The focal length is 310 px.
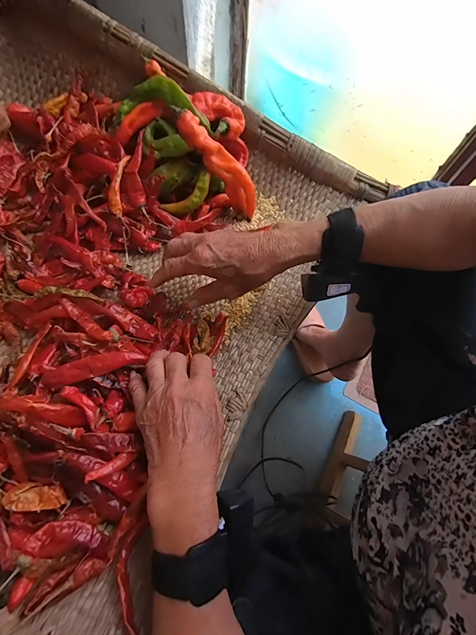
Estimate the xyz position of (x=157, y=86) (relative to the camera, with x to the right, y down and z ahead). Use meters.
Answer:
(-0.104, -0.296, 0.397)

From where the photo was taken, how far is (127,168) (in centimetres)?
40.1

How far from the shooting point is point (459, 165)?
76.6cm

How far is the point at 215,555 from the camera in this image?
0.233m

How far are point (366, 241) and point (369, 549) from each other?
11.44 inches

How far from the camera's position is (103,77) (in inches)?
18.07

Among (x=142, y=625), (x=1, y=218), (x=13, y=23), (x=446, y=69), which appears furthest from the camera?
(x=446, y=69)

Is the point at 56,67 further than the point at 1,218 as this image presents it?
Yes

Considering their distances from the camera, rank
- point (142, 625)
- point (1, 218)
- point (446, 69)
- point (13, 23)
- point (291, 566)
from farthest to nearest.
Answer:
1. point (446, 69)
2. point (13, 23)
3. point (1, 218)
4. point (291, 566)
5. point (142, 625)

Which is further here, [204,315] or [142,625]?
[204,315]

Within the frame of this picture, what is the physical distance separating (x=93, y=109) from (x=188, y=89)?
142 mm

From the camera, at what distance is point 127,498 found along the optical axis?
11.07 inches

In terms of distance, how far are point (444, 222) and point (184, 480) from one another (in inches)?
12.00

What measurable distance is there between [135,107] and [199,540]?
49.6 cm

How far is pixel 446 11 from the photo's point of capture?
27.14 inches

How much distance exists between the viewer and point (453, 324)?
33.6 centimetres

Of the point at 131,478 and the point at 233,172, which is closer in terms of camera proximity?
the point at 131,478

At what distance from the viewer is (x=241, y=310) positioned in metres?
0.407

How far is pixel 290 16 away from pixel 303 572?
44.42 inches

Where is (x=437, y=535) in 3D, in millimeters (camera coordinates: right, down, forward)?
(159, 173, 246)

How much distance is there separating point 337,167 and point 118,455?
46.6 centimetres

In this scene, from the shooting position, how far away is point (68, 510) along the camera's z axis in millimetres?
265

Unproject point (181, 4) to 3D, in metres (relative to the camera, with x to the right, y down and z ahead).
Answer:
(-0.116, -0.638, 0.629)
